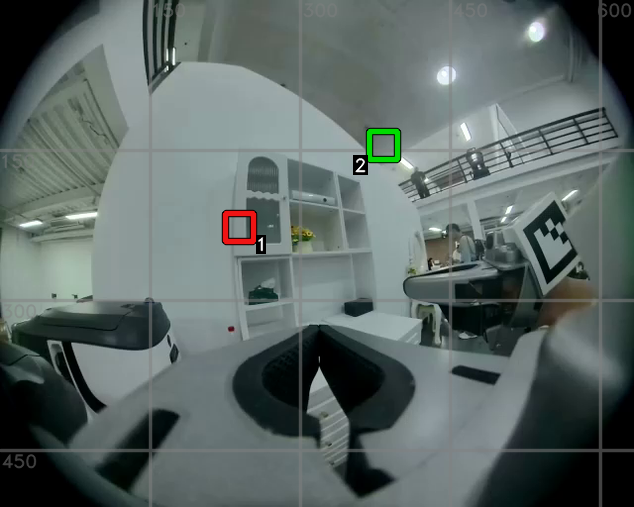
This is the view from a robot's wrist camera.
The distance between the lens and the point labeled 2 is 358 cm.
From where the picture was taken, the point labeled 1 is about 68 cm away.
